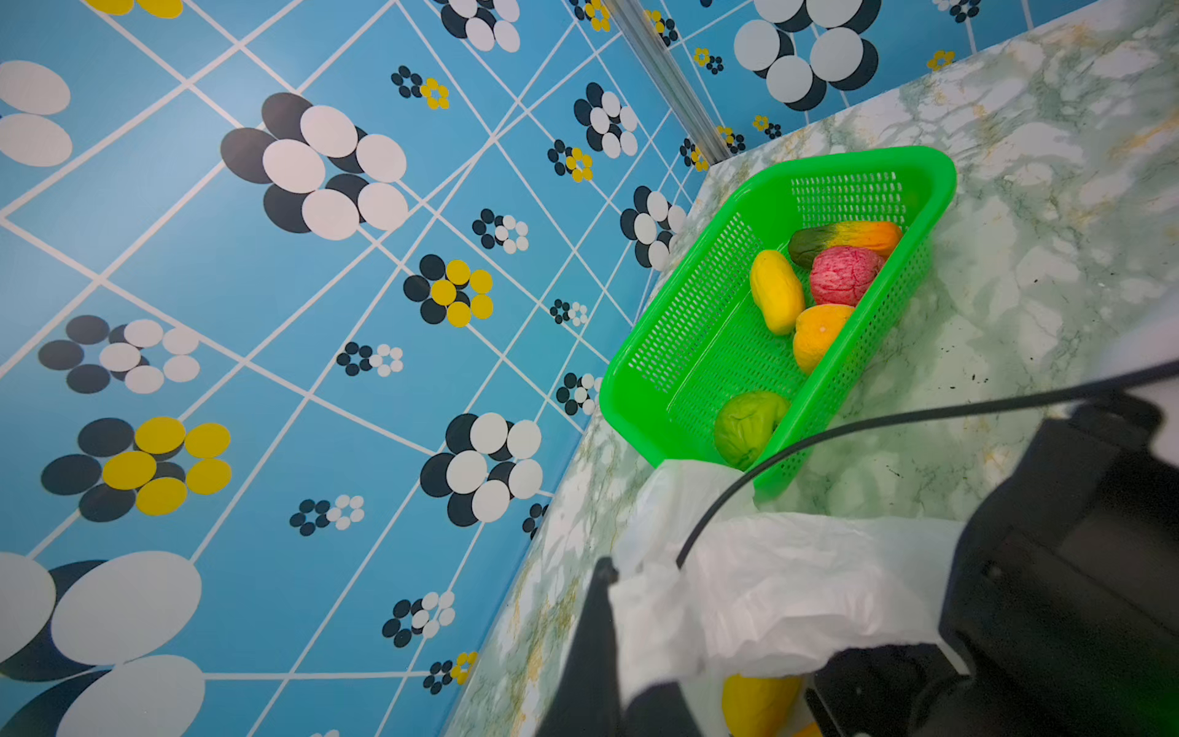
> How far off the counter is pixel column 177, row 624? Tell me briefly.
Its height is 30.7 cm.
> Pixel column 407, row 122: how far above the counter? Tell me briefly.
Its height is 42.9 cm.
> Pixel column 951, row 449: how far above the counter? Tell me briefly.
Its height is 0.0 cm.
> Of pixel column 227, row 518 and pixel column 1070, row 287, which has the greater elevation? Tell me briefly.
Pixel column 227, row 518 is higher.
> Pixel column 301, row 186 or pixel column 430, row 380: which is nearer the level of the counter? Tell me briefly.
Pixel column 430, row 380 is lower.
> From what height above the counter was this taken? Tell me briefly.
It's 38.0 cm up.
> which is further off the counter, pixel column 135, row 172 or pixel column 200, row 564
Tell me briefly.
Pixel column 135, row 172 is higher.
